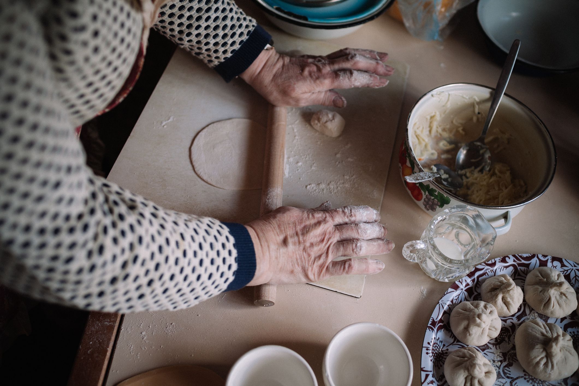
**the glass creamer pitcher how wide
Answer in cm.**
The glass creamer pitcher has a width of 11.4 cm.

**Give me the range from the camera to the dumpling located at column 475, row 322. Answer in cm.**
The dumpling located at column 475, row 322 appears at a camera distance of 59.4 cm.

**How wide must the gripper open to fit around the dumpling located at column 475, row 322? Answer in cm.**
Side to side, the width of the dumpling located at column 475, row 322 is about 6.3 cm.

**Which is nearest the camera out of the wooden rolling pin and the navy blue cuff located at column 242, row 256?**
Between the wooden rolling pin and the navy blue cuff located at column 242, row 256, the one closer to the camera is the navy blue cuff.

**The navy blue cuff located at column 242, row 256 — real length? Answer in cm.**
The overall length of the navy blue cuff located at column 242, row 256 works out to 7.6 cm.

